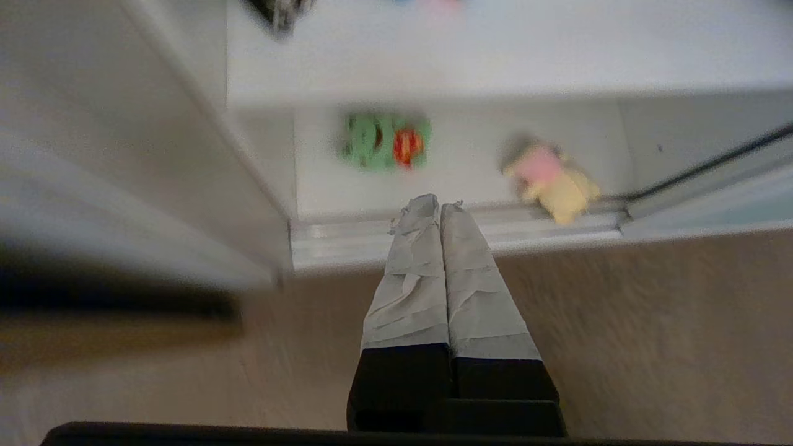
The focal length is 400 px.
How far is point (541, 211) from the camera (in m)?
0.859
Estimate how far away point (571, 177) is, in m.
0.795
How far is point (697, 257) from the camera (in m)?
0.943
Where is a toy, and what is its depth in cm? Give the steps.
Pixel: (560, 186)
Opposite edges: (521, 156), (580, 213)
Size in the image = √((580 − 521)² + (213 − 156)²) = 82 px
Physical size ≈ 16.4 cm
Depth = focal length × physical size ÷ size in the image = 400 × 16.4 ÷ 82 = 80.0 cm
